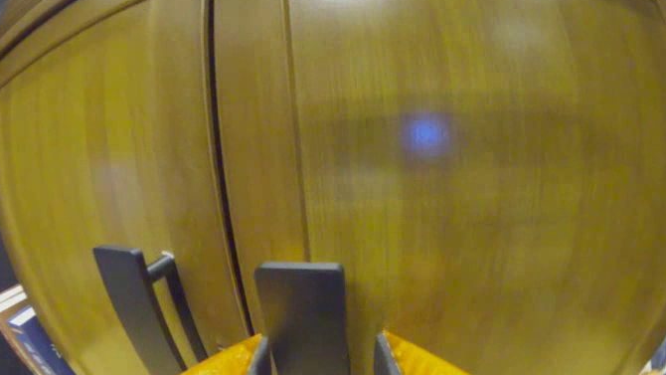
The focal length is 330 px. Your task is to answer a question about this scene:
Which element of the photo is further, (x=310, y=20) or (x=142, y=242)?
(x=142, y=242)

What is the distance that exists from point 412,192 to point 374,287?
0.048 meters

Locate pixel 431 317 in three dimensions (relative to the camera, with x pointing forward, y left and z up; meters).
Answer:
(0.123, -0.044, -0.064)

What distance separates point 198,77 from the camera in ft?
0.379

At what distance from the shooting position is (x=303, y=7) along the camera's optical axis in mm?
102

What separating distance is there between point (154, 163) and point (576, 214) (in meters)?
0.184

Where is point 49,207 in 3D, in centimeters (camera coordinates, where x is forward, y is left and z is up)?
(15.5, 19.9, -0.9)

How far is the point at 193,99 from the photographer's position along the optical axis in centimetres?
11.8

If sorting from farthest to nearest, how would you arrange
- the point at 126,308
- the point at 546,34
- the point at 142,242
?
the point at 142,242 → the point at 126,308 → the point at 546,34

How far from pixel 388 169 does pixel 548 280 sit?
91 millimetres

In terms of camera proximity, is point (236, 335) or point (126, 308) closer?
point (126, 308)

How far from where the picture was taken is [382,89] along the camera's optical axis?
104mm

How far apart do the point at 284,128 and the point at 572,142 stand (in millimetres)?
110

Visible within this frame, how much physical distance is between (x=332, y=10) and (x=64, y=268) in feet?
0.831

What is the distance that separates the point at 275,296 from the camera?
0.385 ft

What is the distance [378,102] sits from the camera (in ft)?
0.348

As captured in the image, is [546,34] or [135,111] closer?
[546,34]

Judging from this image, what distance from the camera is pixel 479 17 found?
9.0 centimetres

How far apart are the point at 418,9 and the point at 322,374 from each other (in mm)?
176

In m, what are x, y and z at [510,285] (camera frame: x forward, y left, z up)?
(0.113, -0.076, -0.045)

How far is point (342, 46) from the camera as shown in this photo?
0.339 ft

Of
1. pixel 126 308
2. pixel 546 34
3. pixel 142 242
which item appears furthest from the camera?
pixel 142 242

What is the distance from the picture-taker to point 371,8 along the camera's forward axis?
97mm
